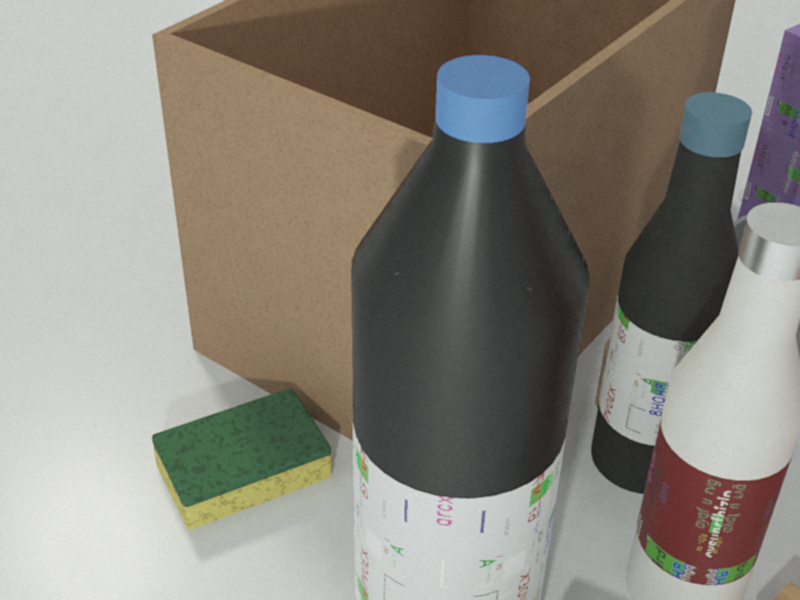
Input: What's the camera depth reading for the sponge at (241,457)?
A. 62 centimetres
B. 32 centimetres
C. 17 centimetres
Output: A. 62 centimetres
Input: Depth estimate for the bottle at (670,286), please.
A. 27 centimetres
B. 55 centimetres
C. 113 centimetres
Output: B. 55 centimetres
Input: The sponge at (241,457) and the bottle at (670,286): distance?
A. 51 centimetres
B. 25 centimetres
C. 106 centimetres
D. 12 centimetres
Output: B. 25 centimetres
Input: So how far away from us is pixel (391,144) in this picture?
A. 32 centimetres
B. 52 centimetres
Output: B. 52 centimetres
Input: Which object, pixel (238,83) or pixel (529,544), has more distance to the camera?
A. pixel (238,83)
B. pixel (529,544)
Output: A. pixel (238,83)
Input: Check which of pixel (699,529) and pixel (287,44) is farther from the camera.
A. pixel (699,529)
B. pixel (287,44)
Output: B. pixel (287,44)
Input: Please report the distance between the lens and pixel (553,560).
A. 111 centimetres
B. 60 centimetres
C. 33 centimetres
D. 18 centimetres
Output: B. 60 centimetres
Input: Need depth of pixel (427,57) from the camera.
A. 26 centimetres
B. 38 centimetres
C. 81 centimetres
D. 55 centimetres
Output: C. 81 centimetres
